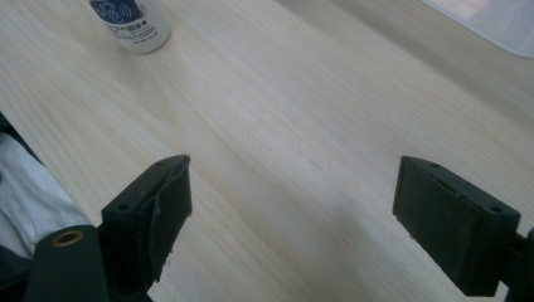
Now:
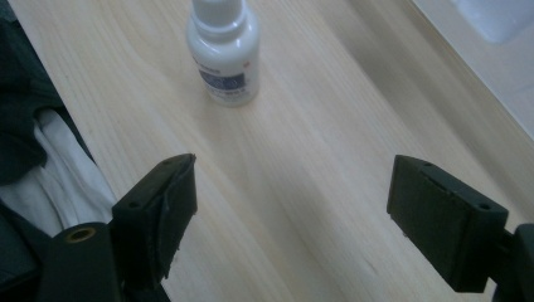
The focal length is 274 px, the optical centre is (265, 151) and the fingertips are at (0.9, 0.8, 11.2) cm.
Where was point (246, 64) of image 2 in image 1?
out of view
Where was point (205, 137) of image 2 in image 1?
[126, 85]
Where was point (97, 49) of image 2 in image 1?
[11, 36]
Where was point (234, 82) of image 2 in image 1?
[126, 7]
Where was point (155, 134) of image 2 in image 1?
[76, 94]
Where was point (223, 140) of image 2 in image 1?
[144, 84]
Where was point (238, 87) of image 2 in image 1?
[136, 18]
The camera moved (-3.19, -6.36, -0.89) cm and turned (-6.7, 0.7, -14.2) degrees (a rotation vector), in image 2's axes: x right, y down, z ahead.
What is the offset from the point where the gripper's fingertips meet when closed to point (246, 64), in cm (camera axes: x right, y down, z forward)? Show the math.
In image 1: out of view, so can't triangulate
Depth: about 11.8 cm
Right of the camera = (x - centre x) * depth / focal length = (246 - 265) * 11.8 / 274 = -0.8 cm
Down from the camera = (y - centre y) * depth / focal length = (64 - 151) * 11.8 / 274 = -3.7 cm
Offset = (right, down, depth) - fingertips = (-0.8, -3.7, 11.8) - (0.9, 0.8, 11.2) = (-1.7, -4.5, 0.6) cm
Between the fingers? no
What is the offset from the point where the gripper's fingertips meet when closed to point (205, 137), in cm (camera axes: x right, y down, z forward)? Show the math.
In image 1: (126, 85)
Lens distortion: small
With the camera's turn undone = (126, 85) rotated by (6.7, -0.7, 14.2) degrees = (141, 15)
Parallax in y = 15 - 137 = -122 px
Pixels from centre = 15 - 151 = -136 px
Depth = (focal length * move down - pixels from centre * move ahead) / parallax = (274 * (-6.36) - (-136) * (-0.89)) / (-122) = (-1742.64 - 121.04) / (-122) = -1863.68 / (-122) = 15.3 cm
Right of the camera = (x - centre x) * depth / focal length = (205 - 265) * 15.3 / 274 = -3.4 cm
Down from the camera = (y - centre y) * depth / focal length = (137 - 151) * 15.3 / 274 = -0.8 cm
Offset = (right, down, depth) - fingertips = (-3.4, -0.8, 15.3) - (0.9, 0.8, 11.2) = (-4.3, -1.6, 4.1) cm
Between the fingers? no
